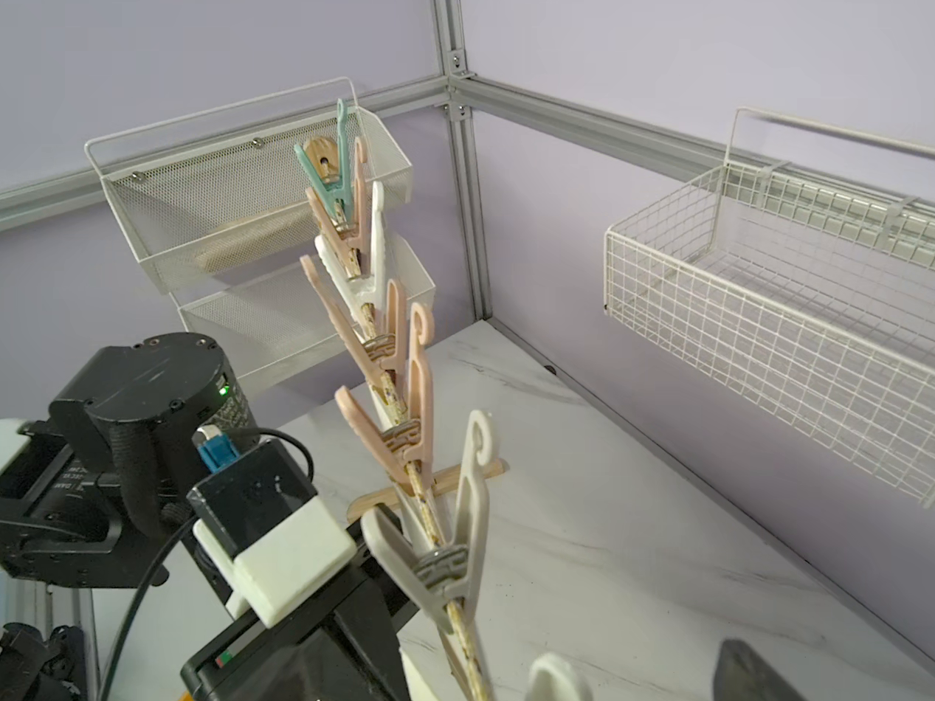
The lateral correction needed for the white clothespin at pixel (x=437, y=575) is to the left.
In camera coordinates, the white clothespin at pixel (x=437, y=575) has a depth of 0.15 m.
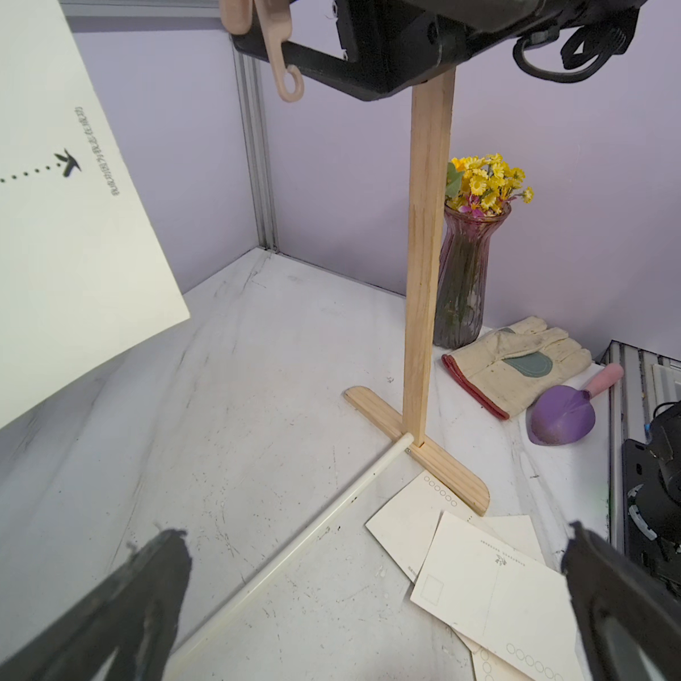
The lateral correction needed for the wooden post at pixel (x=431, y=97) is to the right.
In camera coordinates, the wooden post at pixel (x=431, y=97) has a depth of 0.26 m.
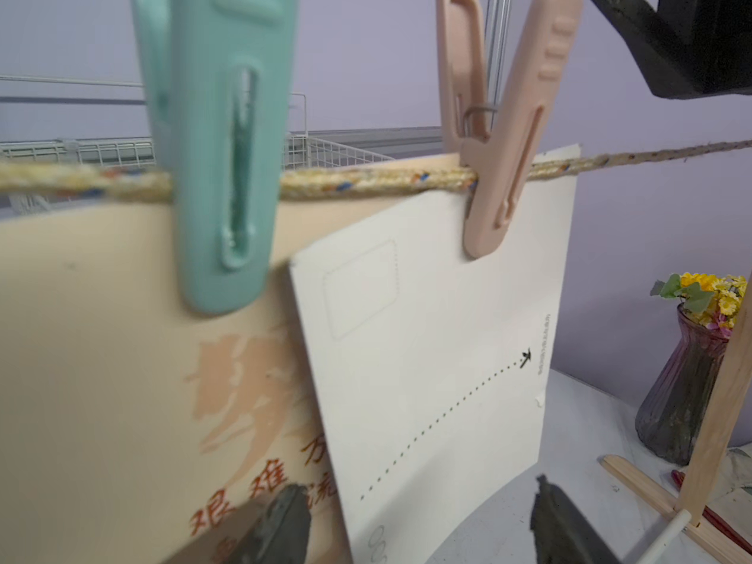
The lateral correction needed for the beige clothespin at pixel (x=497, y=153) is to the right.
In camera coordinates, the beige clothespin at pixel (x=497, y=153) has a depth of 0.09 m.
